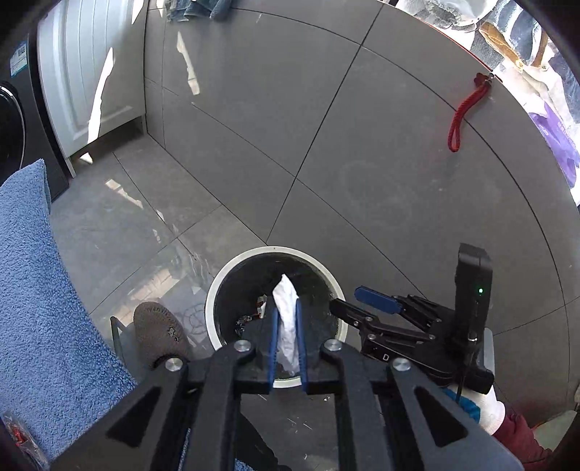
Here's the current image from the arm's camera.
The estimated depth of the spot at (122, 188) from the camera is 25.2 inches.
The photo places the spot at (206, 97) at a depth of 17.8 inches.
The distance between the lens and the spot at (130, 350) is 17.3 inches.
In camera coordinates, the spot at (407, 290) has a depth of 17.4 inches.
